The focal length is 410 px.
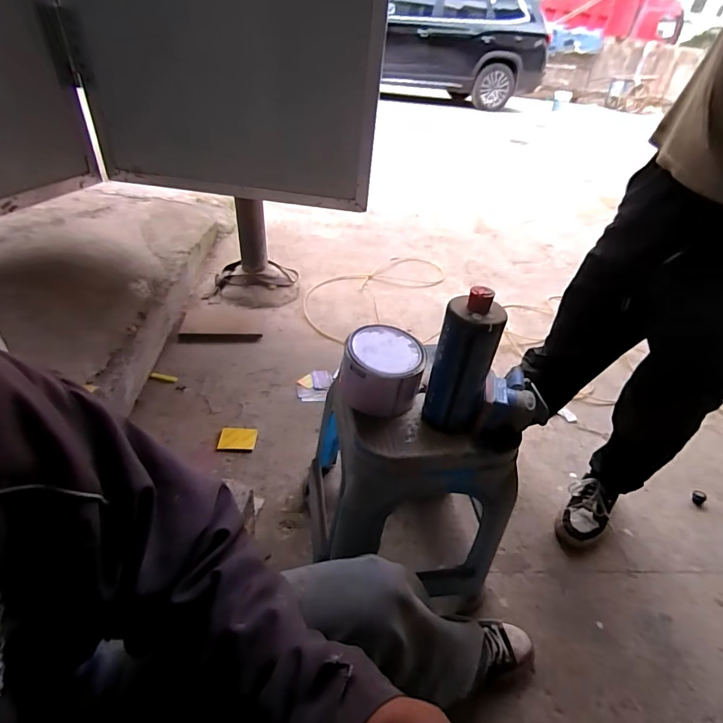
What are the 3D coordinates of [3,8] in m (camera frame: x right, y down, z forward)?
(-1.013, -0.999, 1.163)

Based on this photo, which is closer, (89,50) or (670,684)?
(670,684)

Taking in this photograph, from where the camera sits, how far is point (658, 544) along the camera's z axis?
3.392 feet

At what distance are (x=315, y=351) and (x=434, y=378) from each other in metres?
0.927

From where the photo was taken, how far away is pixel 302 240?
218.7cm

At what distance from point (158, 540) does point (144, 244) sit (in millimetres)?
1517

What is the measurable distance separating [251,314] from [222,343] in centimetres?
21.3

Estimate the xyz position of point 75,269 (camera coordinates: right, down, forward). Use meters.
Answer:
(-0.897, -0.290, 1.291)

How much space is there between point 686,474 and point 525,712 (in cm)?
85.1

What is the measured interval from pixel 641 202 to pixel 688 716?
945mm

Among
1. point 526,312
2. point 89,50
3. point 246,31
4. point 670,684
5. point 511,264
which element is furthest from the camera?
point 511,264

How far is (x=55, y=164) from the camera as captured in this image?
52.63 inches

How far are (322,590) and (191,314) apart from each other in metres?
1.318

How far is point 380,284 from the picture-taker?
6.330 ft

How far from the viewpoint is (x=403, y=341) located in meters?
0.685

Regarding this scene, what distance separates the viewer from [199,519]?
381mm

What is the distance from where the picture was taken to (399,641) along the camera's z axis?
463 mm

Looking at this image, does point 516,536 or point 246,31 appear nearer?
point 516,536

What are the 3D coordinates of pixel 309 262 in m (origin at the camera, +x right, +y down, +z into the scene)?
(-0.249, -0.479, 1.987)

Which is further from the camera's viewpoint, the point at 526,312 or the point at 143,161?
the point at 526,312

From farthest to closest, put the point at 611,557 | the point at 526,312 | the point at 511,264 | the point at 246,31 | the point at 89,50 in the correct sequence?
the point at 511,264, the point at 526,312, the point at 246,31, the point at 89,50, the point at 611,557

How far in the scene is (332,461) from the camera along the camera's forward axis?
1.107 meters

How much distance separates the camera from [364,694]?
25.6 cm
